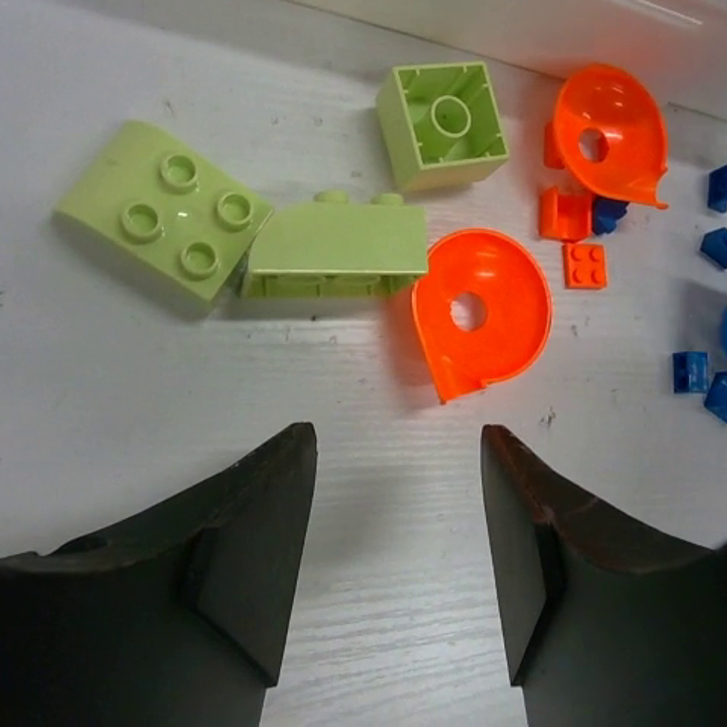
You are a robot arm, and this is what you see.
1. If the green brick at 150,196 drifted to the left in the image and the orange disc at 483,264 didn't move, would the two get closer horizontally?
No
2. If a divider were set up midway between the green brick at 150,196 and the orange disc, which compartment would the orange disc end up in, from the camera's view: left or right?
Right
